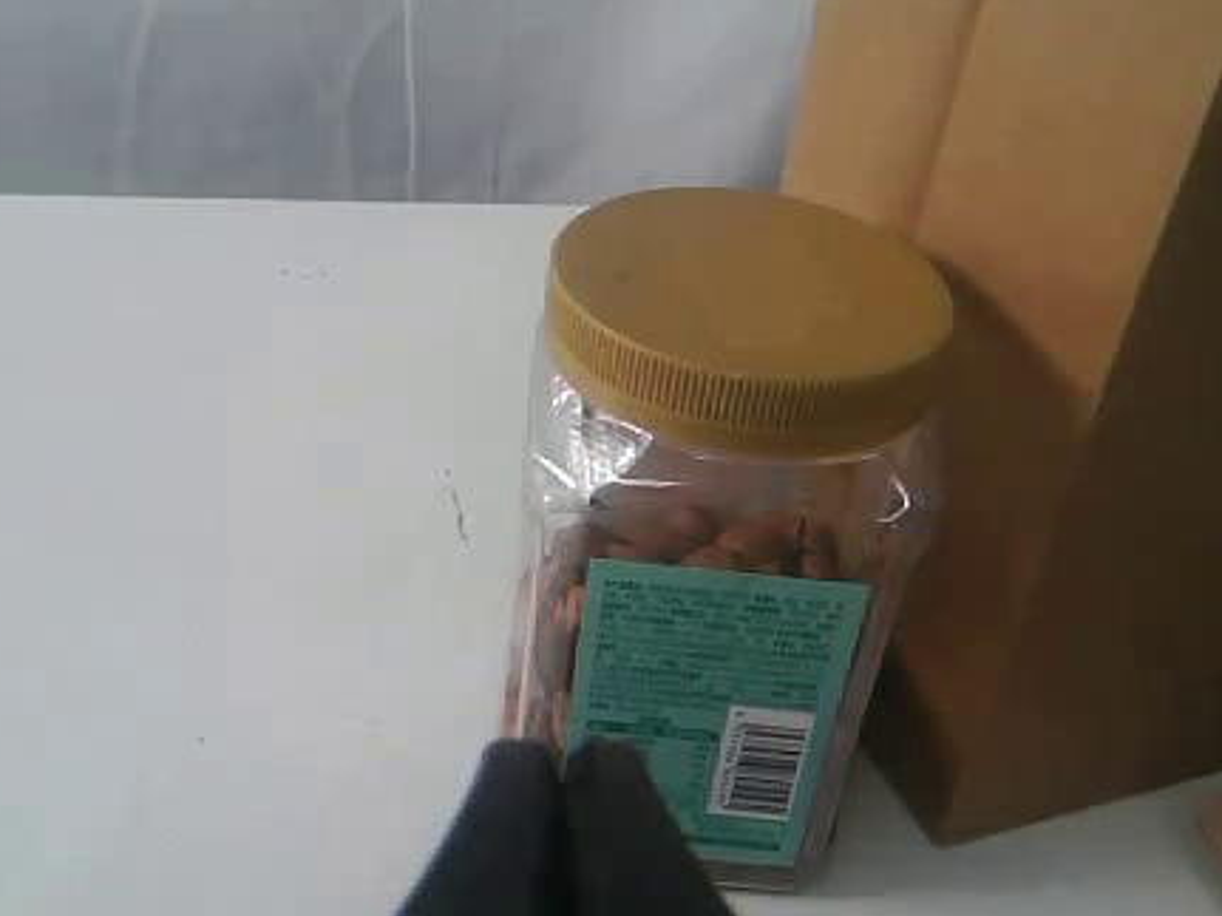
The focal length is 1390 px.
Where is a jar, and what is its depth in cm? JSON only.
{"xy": [730, 475], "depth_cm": 27.3}
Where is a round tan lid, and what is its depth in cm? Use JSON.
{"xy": [744, 321], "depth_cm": 26.8}
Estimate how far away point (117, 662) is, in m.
0.415
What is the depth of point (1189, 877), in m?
0.379
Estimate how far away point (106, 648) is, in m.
0.420
